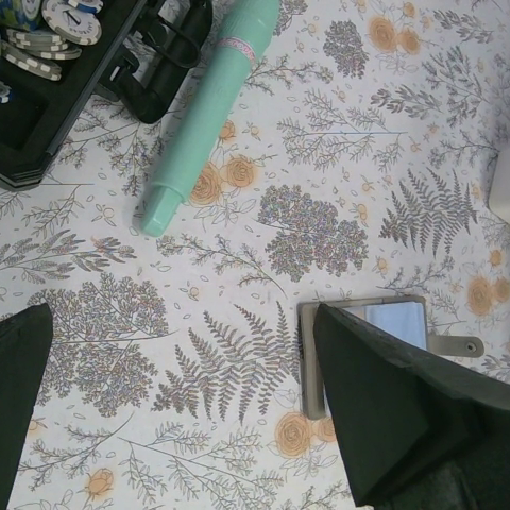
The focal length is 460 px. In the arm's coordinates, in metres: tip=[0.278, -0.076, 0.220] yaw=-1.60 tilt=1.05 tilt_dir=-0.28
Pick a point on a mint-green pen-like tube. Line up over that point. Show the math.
Mint-green pen-like tube: at (244, 36)
Spot straight below the gripper: (75, 317)
Offset right in the picture ~ 0.120 m
Offset up in the picture ~ 0.231 m
Picture right, in the arm's axes = (cos(yaw), sin(yaw)) = (cos(-1.60), sin(-1.60)) = (-0.029, -1.000)
Picture up, in the arm's axes = (-sin(yaw), cos(yaw)) = (1.000, -0.029)
Move = offset right * picture right + offset up * picture up = 0.120 * (-0.029, -1.000) + 0.231 * (1.000, -0.029) = (0.228, -0.127) m
New position = tip + move = (0.278, -0.076) + (0.228, -0.127) = (0.506, -0.203) m
Length of the move = sqrt(0.228**2 + (-0.127)**2) = 0.261 m
Already lined up (within 0.02 m)? 0.261 >= 0.02, so no
